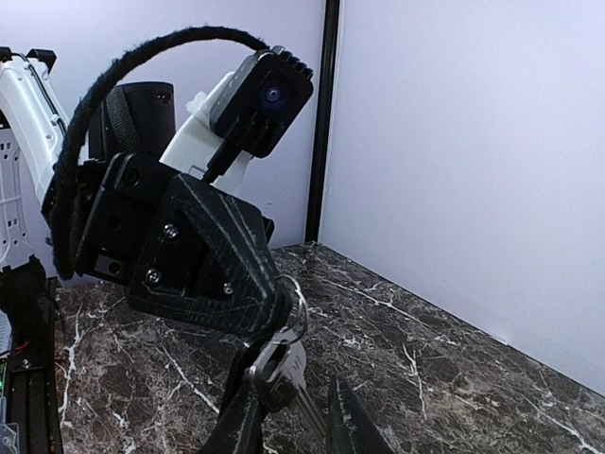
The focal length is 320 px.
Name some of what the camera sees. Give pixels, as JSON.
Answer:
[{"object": "thin metal keyring", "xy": [302, 302]}]

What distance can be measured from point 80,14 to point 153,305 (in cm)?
66.7

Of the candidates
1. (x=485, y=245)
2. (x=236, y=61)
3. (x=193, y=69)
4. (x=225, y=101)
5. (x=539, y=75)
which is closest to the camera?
(x=225, y=101)

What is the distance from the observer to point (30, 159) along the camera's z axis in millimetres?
236

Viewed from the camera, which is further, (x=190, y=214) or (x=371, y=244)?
(x=371, y=244)

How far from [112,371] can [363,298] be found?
498 mm

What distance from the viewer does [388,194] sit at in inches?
29.85

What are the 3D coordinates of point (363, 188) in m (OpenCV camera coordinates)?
(0.182, -0.101, 0.824)

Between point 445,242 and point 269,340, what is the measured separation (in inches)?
25.42

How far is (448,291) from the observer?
64.8 cm

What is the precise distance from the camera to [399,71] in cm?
67.5

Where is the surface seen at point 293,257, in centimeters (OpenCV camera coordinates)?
(0.1, 7.8, 83.4)

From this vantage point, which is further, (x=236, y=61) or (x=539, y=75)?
(x=236, y=61)

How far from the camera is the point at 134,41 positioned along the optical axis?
21.37 inches

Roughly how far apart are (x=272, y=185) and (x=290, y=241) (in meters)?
0.190

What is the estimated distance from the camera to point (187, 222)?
0.432ft

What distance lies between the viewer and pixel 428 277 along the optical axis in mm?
687

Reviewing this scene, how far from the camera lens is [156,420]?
327 millimetres
